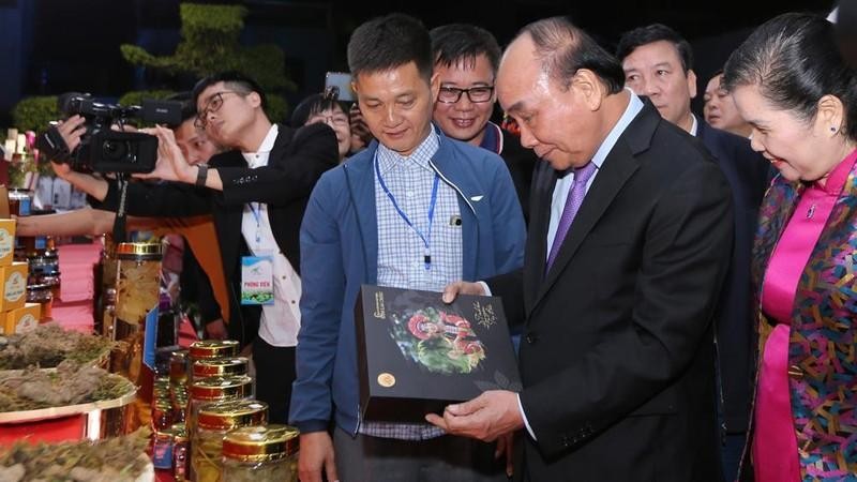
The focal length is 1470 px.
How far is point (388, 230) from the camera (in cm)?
305.6
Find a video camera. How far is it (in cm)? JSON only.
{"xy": [106, 138], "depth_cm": 385.4}
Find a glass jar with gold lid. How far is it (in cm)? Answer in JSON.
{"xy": [137, 281], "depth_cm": 343.1}
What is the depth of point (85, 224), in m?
4.598
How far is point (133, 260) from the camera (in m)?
3.428
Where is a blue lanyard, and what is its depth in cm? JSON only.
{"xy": [405, 216], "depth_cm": 306.1}
